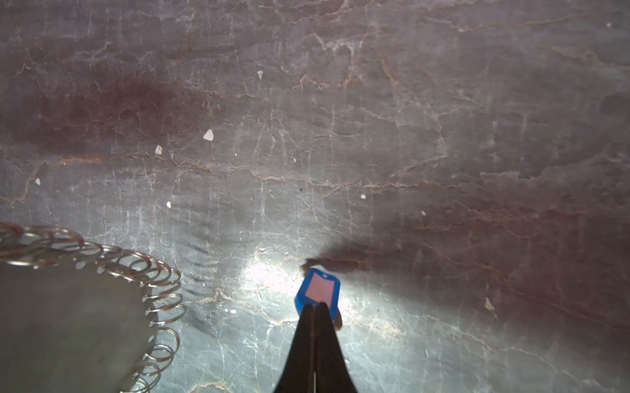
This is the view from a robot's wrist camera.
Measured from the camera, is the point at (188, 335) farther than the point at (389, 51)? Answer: yes
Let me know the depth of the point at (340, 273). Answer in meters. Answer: 0.151
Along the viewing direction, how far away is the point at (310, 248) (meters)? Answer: 0.155
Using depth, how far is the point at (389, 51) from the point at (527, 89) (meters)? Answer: 0.082
